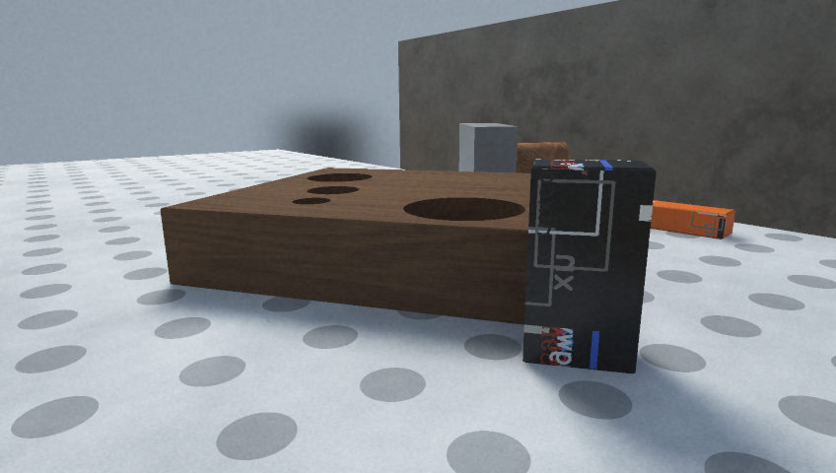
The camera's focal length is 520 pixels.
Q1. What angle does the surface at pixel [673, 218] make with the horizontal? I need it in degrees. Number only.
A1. 90

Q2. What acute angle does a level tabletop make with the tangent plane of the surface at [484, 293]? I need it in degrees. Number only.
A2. 90

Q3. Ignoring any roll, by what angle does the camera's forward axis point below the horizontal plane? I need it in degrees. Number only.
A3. 14

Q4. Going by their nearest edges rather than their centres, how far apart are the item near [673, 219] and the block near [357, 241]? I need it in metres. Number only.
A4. 0.042

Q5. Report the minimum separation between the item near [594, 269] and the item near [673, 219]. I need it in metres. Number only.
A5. 0.175

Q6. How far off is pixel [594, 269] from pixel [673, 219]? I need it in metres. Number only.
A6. 0.206

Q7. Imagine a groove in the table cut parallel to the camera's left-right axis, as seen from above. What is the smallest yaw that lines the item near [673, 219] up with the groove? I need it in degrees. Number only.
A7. 46

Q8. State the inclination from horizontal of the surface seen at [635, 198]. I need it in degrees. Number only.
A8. 90

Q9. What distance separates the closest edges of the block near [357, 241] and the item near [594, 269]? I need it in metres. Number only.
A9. 0.008

